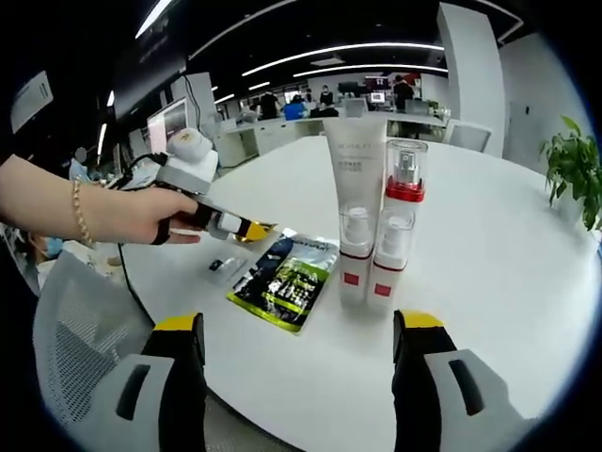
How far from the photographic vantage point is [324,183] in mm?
509

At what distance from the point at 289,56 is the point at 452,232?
5.337m

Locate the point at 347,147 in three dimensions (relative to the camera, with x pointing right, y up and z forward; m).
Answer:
(0.047, 0.075, 0.173)

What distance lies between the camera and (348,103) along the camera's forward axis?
285.2 centimetres

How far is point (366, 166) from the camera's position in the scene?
17.4 centimetres

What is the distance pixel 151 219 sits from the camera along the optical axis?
185 millimetres

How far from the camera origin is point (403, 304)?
19.7cm

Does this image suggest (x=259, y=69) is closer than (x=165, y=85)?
No

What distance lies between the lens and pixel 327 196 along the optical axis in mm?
446

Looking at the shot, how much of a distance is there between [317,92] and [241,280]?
5.778 m

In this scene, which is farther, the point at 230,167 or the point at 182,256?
the point at 230,167

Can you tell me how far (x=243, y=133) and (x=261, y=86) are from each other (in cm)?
245.8

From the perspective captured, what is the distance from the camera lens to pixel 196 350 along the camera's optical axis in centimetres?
7.1

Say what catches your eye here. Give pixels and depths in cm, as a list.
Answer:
- tall white tube (355, 188): 19.0 cm
- green sachet (284, 280): 25.9 cm

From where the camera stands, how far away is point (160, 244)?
22.1cm

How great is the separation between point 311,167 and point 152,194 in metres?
0.525

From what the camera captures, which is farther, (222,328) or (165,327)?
(222,328)

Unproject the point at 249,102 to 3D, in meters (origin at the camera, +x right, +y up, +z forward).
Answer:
(-1.376, 3.556, 4.770)
